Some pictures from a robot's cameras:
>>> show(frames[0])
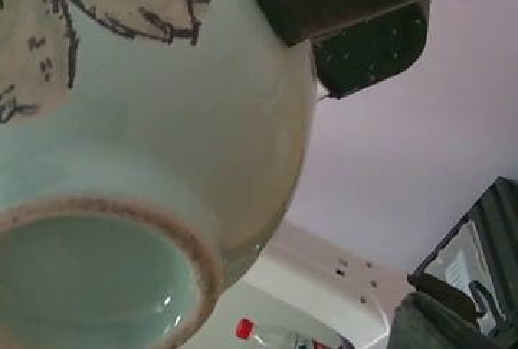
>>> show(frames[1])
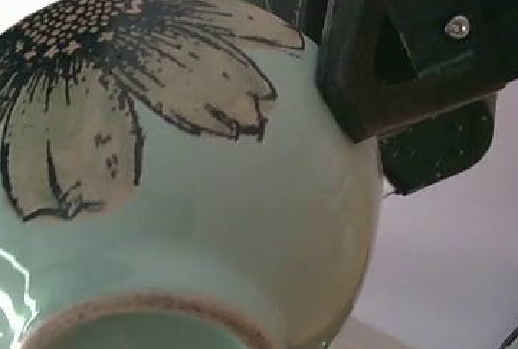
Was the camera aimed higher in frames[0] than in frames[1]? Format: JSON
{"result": "no"}
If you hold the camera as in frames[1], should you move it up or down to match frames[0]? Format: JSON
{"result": "down"}
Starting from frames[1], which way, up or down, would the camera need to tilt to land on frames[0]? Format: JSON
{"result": "down"}
